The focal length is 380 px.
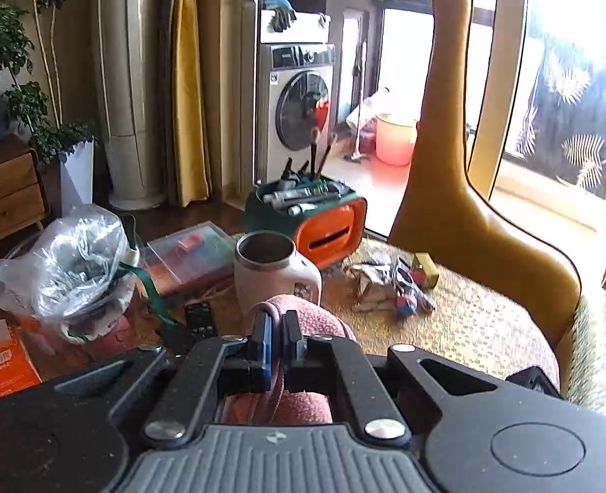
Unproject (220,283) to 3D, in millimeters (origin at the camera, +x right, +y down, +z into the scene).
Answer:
(-141, 64, 639)

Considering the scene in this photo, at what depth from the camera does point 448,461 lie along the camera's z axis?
0.171 feet

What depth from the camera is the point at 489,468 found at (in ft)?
0.160

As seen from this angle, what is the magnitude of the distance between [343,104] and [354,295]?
2.258 meters

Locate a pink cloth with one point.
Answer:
[314,320]

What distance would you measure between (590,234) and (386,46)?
83.91 inches

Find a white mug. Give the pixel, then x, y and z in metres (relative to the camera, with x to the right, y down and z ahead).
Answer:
(274,275), at (-0.039, 0.040, 0.516)

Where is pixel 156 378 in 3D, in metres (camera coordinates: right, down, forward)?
(-0.035, 0.032, 0.082)

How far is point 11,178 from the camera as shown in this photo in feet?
3.902

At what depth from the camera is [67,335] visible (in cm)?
42.7

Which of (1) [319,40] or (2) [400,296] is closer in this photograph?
(2) [400,296]

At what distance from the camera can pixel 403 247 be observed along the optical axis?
1.153 m

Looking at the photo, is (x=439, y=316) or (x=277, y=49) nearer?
(x=439, y=316)

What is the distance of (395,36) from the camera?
256.4cm

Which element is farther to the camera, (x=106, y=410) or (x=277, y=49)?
(x=277, y=49)

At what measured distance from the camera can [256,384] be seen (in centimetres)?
9.4

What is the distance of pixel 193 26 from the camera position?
4.556ft

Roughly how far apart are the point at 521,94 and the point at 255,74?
1.780 meters

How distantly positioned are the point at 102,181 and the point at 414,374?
2.029 m
